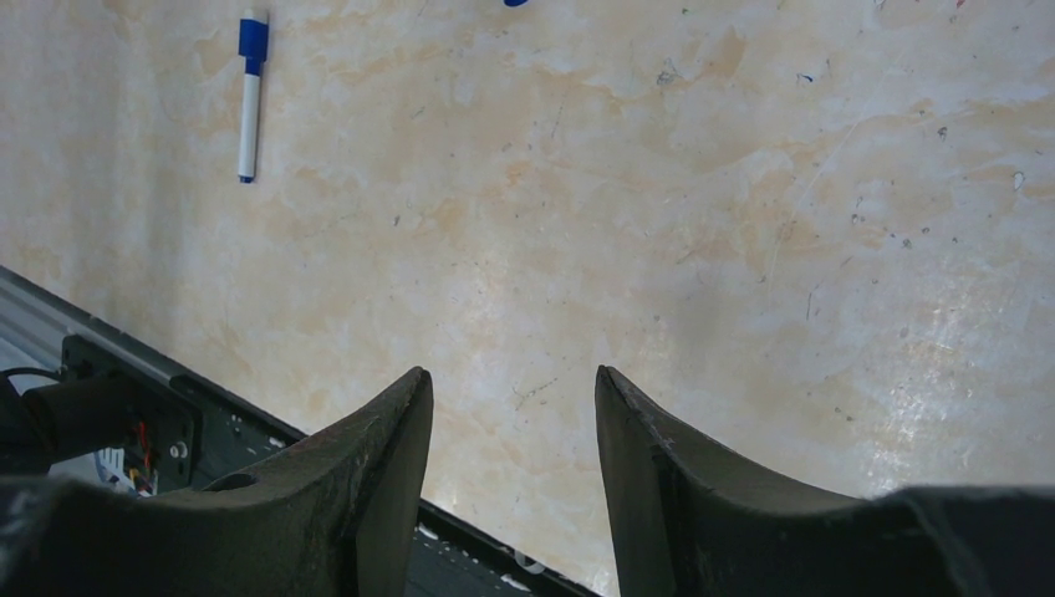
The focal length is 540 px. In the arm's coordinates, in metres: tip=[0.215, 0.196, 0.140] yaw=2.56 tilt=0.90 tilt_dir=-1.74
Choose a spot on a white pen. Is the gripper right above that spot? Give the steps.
White pen: pixel (250, 96)
Going straight down, the gripper lands at: (636, 327)
Offset right in the image ≈ -0.259 m
Offset up in the image ≈ 0.142 m
Image right, in the arm's axes = (cos(yaw), sin(yaw)) = (cos(2.56), sin(2.56)) = (-0.836, 0.549)
Image up, in the arm's axes = (-sin(yaw), cos(yaw)) = (-0.549, -0.836)
Move = offset right · image right + offset up · image up = -0.259 · (-0.836, 0.549) + 0.142 · (-0.549, -0.836) = (0.139, -0.261) m
New position = tip + move = (0.215, 0.196) + (0.139, -0.261) = (0.354, -0.065) m
Length of the move = √(0.139² + (-0.261)²) = 0.296 m
Lined up (within 0.02 m)? 0.296 ≥ 0.02, so no
